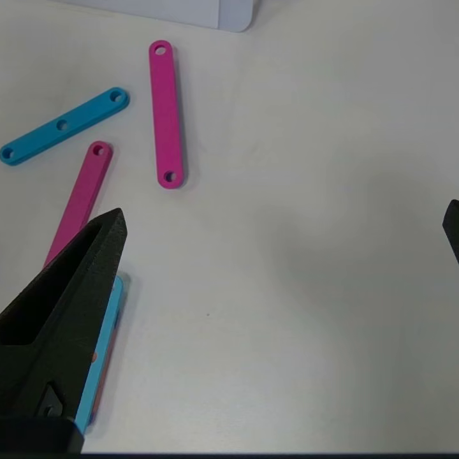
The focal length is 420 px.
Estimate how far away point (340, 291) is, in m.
0.300
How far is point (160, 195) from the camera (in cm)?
32.9
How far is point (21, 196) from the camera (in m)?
0.341
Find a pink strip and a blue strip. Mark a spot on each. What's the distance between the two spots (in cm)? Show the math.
Pink strip: pixel (161, 51), depth ~ 35.2 cm
Blue strip: pixel (110, 102), depth ~ 34.1 cm
Offset across the image ~ 6.1 cm
Depth offset = 35.2 - 34.1 = 1.1 cm
Straight-line distance = sqrt(offset across the image**2 + depth offset**2) = sqrt(6.1**2 + 1.1**2) = 6.2 cm
